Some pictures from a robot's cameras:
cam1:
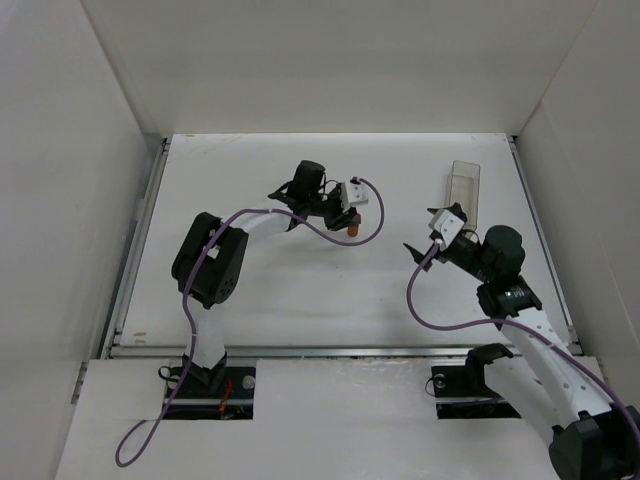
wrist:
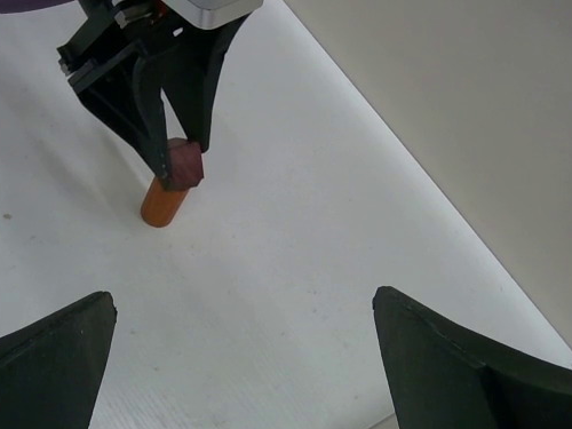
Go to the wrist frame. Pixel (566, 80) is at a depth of 492 millimeters.
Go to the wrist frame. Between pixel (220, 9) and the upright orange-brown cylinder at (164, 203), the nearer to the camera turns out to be pixel (220, 9).
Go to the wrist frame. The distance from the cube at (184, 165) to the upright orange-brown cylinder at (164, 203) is 46 millimeters.
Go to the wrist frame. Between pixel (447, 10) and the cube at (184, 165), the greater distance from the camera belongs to pixel (447, 10).
